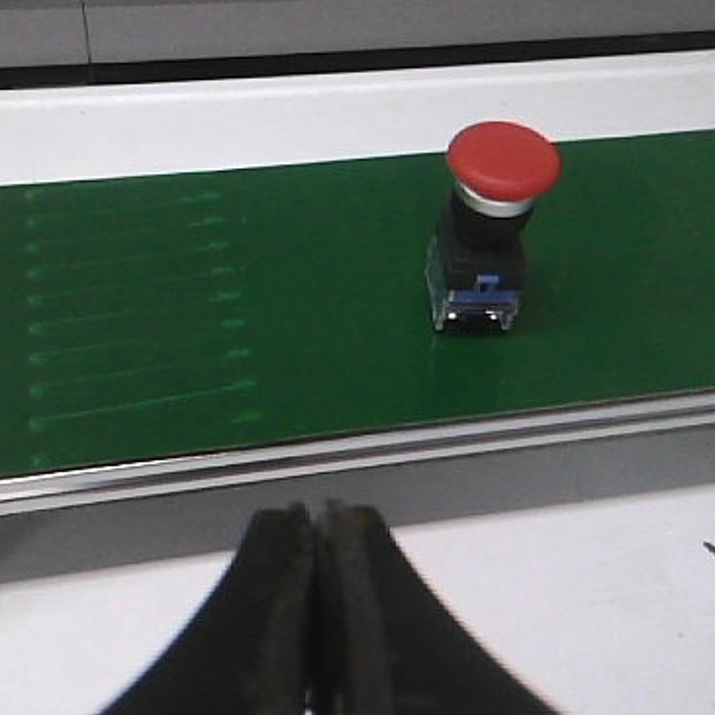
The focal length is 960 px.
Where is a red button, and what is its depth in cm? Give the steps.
Location: (504, 161)
Edges: (449, 161), (559, 161)
Size in the image = 559 − 449 = 110 px
Real size ≈ 3.5 cm
Distance from the camera = focal length × real size / size in the image = 960 × 3.5 / 110 = 30.5 cm
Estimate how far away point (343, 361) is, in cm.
35.7
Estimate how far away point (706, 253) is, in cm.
40.6
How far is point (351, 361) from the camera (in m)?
0.357
